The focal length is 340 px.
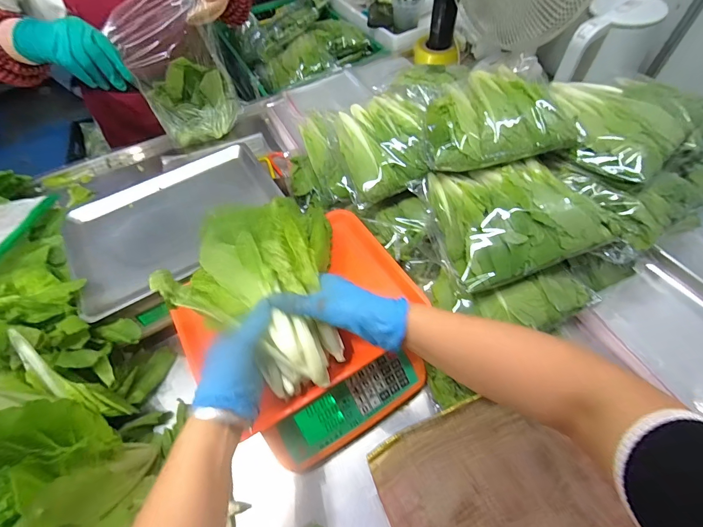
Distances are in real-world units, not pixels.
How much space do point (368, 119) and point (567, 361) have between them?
0.441 metres

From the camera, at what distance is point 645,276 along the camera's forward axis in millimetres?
555

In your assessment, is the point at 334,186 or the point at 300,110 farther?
the point at 300,110

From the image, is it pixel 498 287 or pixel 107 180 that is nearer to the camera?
pixel 498 287

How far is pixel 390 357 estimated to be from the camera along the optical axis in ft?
1.521

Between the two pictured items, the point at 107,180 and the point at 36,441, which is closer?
the point at 36,441

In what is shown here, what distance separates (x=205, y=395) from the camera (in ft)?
0.984

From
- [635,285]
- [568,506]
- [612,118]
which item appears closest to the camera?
[568,506]

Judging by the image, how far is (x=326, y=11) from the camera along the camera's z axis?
1.203 m

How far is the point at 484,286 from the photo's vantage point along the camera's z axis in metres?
0.424

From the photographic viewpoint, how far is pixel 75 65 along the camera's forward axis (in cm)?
54.4

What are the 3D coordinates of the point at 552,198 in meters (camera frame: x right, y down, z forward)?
(0.263, -0.086, 0.441)

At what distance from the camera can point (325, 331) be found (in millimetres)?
401

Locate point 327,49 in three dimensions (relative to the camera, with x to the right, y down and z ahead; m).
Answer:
(-0.072, -0.642, 1.012)

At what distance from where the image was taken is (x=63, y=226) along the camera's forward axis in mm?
575

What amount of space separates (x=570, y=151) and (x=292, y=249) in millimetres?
430

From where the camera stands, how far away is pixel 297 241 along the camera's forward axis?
0.382 m

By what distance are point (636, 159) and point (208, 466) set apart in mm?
612

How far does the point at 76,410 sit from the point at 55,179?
65.3 cm

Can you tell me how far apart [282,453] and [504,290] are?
35.7cm

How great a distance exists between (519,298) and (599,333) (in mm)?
199

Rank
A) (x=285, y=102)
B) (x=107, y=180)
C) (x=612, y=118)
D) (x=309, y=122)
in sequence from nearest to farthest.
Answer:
(x=612, y=118)
(x=309, y=122)
(x=107, y=180)
(x=285, y=102)

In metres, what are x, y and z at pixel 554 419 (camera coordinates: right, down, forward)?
(0.177, 0.136, 0.294)
